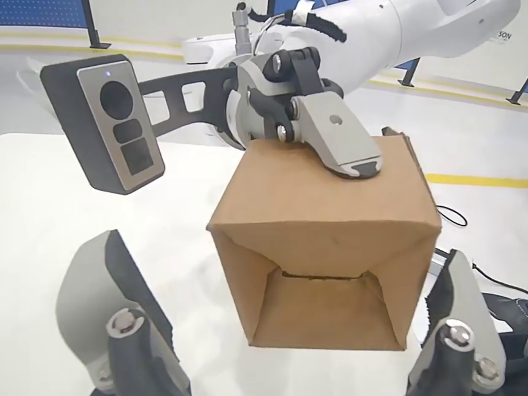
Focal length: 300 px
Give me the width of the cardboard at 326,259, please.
Probably around 7.9 centimetres.
